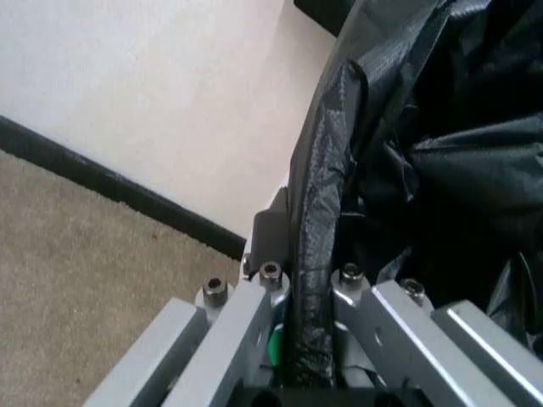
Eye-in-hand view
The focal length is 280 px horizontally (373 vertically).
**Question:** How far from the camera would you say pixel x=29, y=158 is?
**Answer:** 0.484 m

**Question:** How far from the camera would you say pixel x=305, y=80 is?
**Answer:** 0.396 m

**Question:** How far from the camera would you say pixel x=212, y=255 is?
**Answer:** 0.584 m

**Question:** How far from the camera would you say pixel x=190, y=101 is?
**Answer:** 0.424 m

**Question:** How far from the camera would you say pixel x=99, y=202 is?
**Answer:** 0.513 m

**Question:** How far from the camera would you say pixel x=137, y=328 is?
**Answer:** 0.446 m

